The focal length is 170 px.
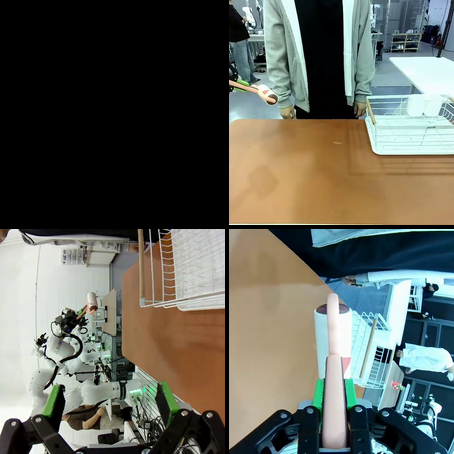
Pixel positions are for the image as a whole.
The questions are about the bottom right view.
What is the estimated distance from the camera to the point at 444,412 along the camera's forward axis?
3.65 meters

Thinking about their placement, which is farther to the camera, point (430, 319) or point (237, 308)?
point (430, 319)

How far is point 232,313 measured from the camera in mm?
309

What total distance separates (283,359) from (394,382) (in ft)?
6.13

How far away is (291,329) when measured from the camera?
468mm

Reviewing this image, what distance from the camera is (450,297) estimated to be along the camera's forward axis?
4.35 metres

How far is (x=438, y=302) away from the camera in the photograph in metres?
4.70

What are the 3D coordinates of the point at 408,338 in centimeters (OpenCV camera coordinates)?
(209.3, -9.9, 502.4)

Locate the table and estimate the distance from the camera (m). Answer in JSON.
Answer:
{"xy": [239, 323], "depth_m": 0.330}

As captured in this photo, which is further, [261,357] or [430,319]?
[430,319]

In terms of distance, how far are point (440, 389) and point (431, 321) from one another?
204.0 cm

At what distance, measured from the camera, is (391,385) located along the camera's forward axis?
2.06 m

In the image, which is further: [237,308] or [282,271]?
[282,271]

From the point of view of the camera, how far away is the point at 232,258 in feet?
0.91

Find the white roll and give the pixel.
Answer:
(322, 337)

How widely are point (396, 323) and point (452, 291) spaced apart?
4255mm

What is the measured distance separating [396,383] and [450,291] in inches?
152.05

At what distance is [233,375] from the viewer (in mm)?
328

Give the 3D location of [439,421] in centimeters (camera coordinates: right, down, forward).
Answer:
(262.3, 209.4, 365.2)
